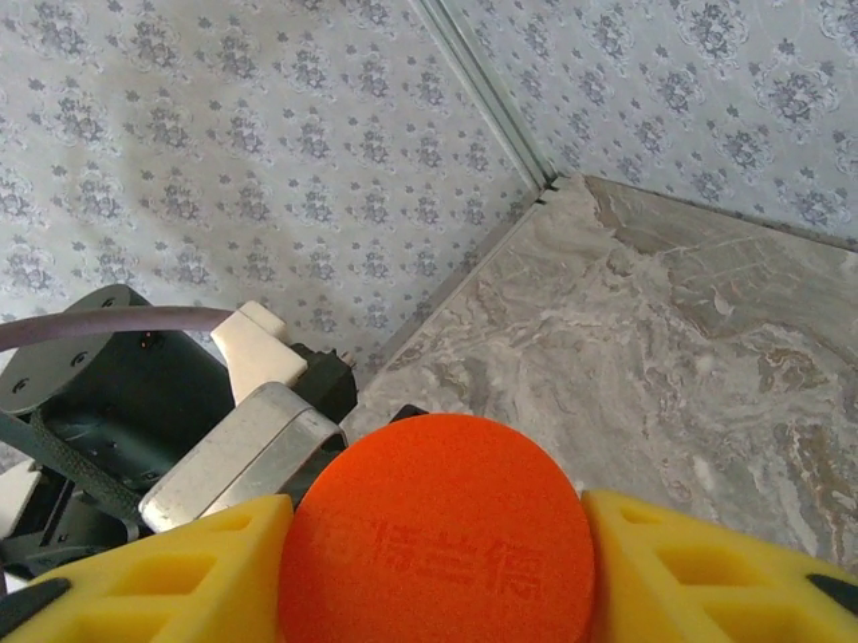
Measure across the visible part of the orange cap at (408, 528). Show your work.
Real size ~ 4.6 cm
Opposite edges: (290, 528), (587, 528)
Size in the image = 587 - 290 = 297 px
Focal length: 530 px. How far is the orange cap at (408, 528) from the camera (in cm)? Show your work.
Depth = focal length * real size / size in the image = 530 * 4.6 / 297 = 8.2 cm
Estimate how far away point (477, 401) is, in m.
0.656
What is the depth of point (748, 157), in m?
0.511
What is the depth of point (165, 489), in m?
0.111
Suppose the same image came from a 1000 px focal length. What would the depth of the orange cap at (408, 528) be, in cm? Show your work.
Depth = focal length * real size / size in the image = 1000 * 4.6 / 297 = 15.5 cm
